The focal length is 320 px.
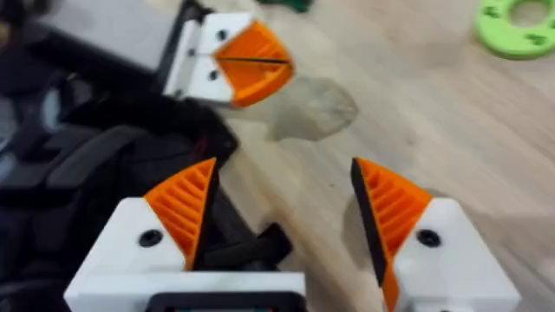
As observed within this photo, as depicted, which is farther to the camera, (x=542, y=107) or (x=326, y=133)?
(x=326, y=133)

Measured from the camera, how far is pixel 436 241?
10.5 centimetres

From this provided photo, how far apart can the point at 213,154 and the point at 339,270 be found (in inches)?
9.69

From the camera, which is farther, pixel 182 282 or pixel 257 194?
pixel 257 194

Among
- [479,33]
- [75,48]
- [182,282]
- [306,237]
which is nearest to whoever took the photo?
[182,282]

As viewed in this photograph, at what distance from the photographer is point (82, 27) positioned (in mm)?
255

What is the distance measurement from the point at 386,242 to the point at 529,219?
0.292 metres

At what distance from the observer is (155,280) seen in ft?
0.402

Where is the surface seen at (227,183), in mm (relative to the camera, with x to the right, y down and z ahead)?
(-83, 50, 492)

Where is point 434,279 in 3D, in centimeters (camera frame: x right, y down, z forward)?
(4.4, 3.7, 9.0)

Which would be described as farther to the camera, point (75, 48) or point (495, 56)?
point (495, 56)

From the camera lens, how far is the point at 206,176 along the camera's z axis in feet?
0.625

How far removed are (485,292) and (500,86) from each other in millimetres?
322

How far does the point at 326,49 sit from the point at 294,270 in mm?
304

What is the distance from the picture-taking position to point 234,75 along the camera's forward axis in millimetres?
277

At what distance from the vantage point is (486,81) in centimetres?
34.0

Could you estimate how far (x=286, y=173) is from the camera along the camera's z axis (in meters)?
0.444

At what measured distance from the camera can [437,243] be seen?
10.4 cm

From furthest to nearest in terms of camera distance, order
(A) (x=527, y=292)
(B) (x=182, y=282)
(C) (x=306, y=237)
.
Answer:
(C) (x=306, y=237) > (A) (x=527, y=292) > (B) (x=182, y=282)

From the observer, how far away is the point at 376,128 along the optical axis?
39.0 centimetres

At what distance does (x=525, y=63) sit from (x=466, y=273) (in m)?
0.331

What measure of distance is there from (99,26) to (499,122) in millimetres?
392

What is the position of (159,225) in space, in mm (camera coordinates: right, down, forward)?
(-58, 36, 153)
